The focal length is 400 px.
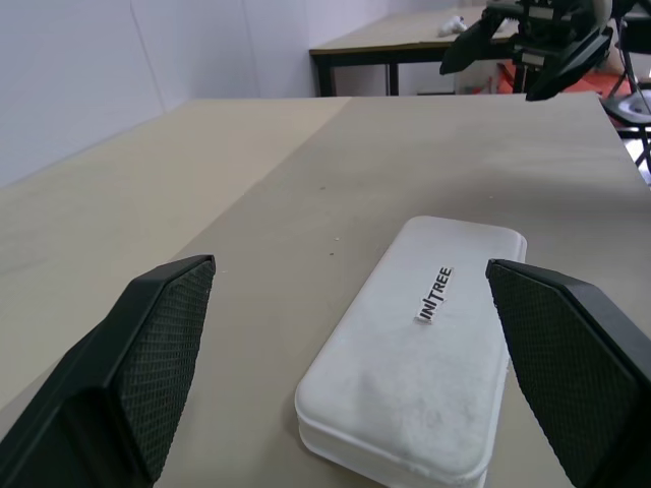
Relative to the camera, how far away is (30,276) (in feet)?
1.145

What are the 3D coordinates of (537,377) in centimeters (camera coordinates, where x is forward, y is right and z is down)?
(8.1, 4.3, 2.7)

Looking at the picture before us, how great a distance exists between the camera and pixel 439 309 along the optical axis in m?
0.223

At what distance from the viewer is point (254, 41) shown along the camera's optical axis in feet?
3.045

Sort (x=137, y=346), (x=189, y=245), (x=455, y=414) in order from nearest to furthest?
1. (x=137, y=346)
2. (x=455, y=414)
3. (x=189, y=245)

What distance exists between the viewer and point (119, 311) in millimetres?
68

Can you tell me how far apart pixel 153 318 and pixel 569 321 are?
0.072m

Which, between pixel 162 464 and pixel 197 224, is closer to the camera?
pixel 162 464

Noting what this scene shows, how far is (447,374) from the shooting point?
0.602 ft

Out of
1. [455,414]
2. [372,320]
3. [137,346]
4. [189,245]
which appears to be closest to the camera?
[137,346]

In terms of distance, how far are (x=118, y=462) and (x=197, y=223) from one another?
361 millimetres

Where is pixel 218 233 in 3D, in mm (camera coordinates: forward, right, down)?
(385, -103, -11)

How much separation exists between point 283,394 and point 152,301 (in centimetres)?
16.2

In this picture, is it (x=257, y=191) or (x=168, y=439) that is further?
(x=257, y=191)

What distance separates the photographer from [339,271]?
30.7cm

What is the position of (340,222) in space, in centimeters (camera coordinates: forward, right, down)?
(37.7, 1.3, -2.2)

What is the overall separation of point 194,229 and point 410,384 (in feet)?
0.930

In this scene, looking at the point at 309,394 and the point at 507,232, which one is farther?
the point at 507,232

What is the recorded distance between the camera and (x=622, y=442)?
0.060 metres

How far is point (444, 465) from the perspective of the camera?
148 millimetres

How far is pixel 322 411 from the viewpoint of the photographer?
174 mm

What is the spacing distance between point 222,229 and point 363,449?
0.276 meters

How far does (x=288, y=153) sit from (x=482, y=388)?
44.0 centimetres
